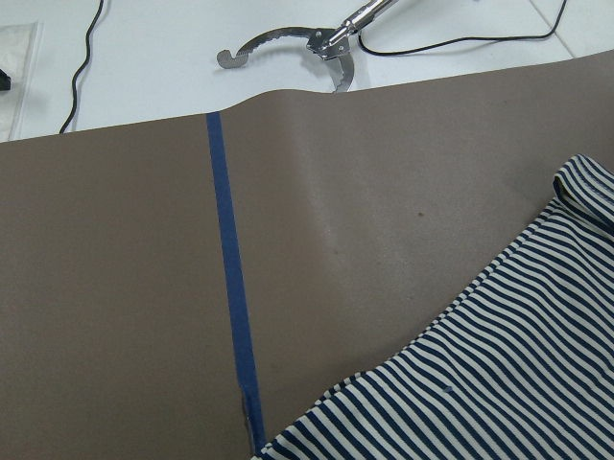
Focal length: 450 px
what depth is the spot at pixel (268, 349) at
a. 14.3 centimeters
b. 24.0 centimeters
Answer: b
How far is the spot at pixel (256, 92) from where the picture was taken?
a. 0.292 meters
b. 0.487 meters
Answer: b
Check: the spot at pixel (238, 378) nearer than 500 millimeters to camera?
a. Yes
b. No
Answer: a
